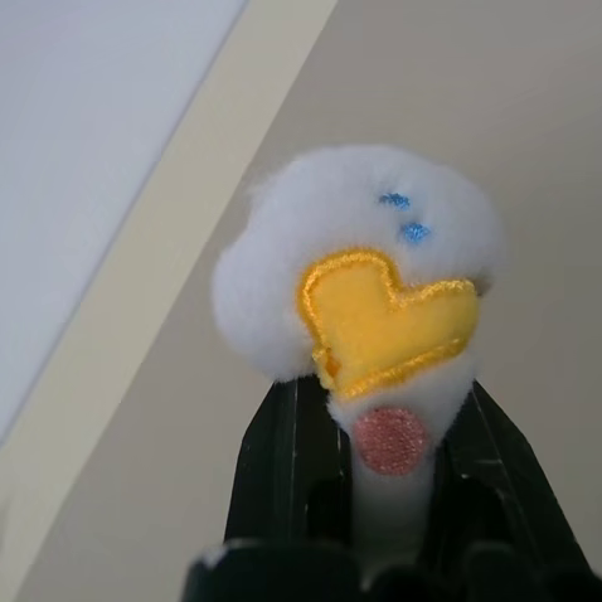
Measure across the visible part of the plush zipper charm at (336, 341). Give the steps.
Real size ≈ 3.8 cm
Edge pixels: (214, 302), (471, 385)
Size in pixels = √((471 − 214)² + (385 − 302)²) = 270 px
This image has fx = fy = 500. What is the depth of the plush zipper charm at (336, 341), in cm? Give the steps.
Distance = focal length × real size / size in pixels = 500 × 3.8 / 270 = 7.0 cm
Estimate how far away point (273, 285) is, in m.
0.068
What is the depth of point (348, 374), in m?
0.063
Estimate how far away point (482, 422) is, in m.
0.068
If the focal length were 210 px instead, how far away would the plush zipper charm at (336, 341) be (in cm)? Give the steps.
Distance = focal length × real size / size in pixels = 210 × 3.8 / 270 = 3.0 cm
